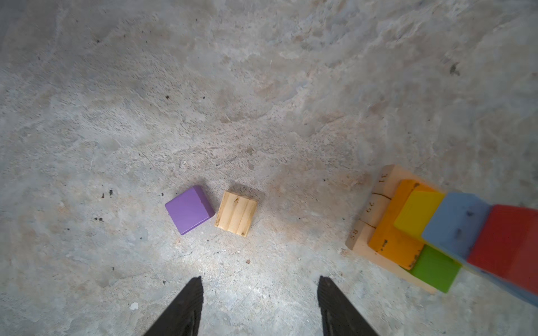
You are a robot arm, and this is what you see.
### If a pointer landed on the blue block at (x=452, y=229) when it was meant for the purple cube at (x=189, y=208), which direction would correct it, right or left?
Left

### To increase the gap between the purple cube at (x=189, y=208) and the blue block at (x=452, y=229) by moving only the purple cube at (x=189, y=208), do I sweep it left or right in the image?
Left

